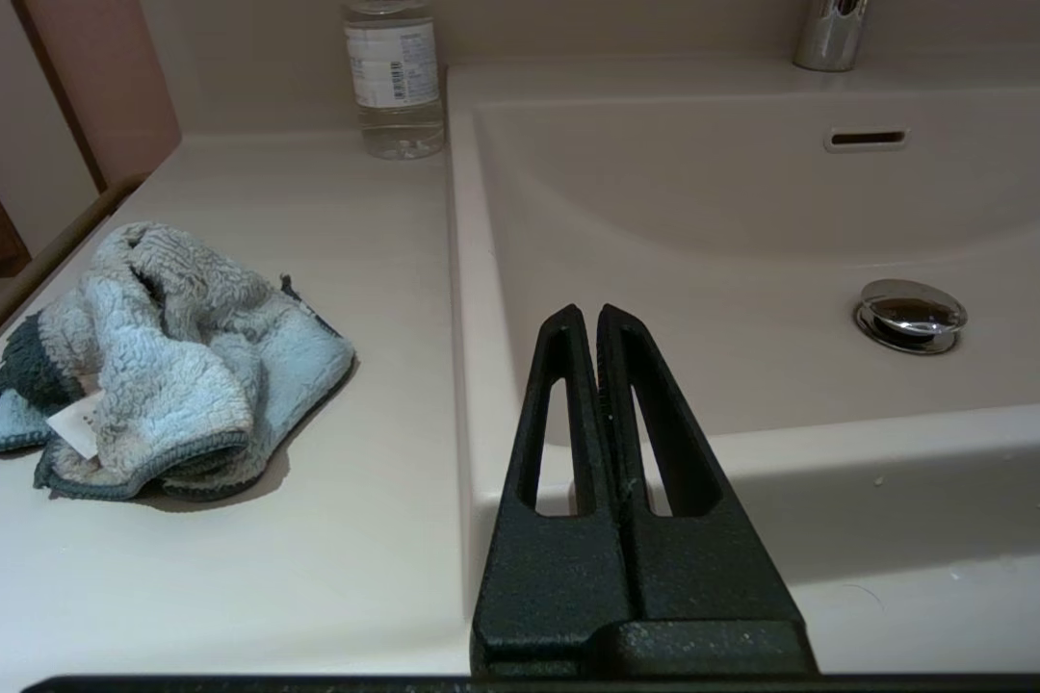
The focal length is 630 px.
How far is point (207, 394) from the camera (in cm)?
21.1
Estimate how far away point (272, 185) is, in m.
0.441
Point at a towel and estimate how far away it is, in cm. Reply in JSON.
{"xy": [159, 366], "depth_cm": 20.9}
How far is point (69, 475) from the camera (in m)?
0.233
